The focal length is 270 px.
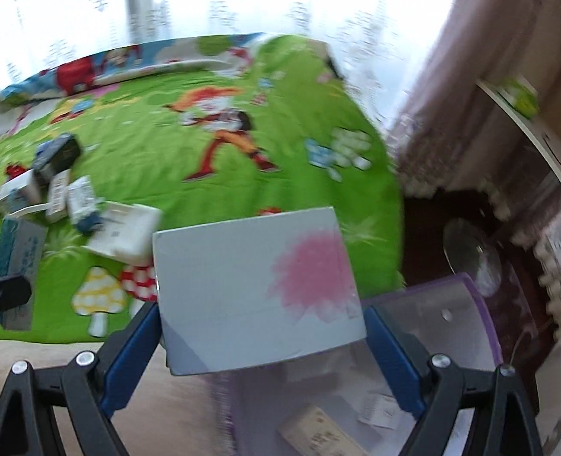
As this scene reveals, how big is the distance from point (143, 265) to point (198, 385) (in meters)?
0.126

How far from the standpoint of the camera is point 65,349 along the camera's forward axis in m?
0.154

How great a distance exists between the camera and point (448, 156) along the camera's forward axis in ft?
2.851

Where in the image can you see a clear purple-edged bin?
(472, 319)

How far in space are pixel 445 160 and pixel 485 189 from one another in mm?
613

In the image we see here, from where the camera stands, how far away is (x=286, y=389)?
0.248 m

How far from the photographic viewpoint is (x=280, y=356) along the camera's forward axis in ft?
0.333

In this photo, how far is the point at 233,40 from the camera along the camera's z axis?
516mm

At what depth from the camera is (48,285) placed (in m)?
0.205

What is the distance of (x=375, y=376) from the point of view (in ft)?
0.889

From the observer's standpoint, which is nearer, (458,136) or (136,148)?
(136,148)

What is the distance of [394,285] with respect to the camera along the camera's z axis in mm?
269

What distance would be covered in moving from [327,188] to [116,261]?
0.821 feet

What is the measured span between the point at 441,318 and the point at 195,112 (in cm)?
49.8

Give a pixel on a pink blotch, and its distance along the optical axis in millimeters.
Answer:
[315, 275], 115 millimeters

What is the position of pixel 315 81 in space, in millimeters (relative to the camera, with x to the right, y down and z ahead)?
(53, -212, 342)

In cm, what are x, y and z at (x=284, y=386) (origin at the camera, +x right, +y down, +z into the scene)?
(0.7, 17.0, 25.0)

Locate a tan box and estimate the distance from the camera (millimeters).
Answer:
(323, 441), 210 millimeters

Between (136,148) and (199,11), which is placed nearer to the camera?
(136,148)

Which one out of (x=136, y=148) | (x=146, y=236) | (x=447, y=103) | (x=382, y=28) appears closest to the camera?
(x=146, y=236)
